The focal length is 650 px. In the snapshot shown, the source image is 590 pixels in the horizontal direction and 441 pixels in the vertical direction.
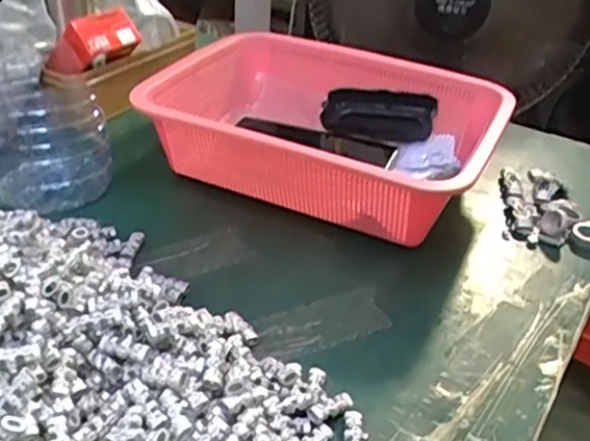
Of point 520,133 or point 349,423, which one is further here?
point 520,133

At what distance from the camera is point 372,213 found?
502 mm

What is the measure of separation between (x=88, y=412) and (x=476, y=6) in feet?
2.07

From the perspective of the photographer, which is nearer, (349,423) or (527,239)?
(349,423)

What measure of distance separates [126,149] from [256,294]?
0.26 metres

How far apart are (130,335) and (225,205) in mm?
210

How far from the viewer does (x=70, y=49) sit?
0.63 metres

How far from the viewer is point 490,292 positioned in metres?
0.49

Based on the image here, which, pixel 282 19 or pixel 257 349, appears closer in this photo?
pixel 257 349

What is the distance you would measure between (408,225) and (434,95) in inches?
6.74

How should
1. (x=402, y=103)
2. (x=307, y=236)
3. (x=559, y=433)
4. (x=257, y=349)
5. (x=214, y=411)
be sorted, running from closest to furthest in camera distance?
1. (x=214, y=411)
2. (x=257, y=349)
3. (x=307, y=236)
4. (x=402, y=103)
5. (x=559, y=433)

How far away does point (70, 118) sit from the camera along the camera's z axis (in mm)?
557

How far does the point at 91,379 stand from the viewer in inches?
14.60

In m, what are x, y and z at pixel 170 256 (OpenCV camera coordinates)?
(-0.099, 0.028, 0.514)

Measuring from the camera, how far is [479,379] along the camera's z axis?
16.48 inches

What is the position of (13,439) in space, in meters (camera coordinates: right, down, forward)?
(-0.139, 0.108, 0.320)

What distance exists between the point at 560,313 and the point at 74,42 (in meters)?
0.49

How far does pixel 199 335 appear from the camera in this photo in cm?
39.6

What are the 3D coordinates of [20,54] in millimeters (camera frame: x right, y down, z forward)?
(-260, -157, 616)

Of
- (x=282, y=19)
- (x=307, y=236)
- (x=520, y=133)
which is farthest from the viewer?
(x=282, y=19)

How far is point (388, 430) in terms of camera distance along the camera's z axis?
1.258ft

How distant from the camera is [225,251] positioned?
20.47 inches

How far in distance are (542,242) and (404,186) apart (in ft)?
0.54
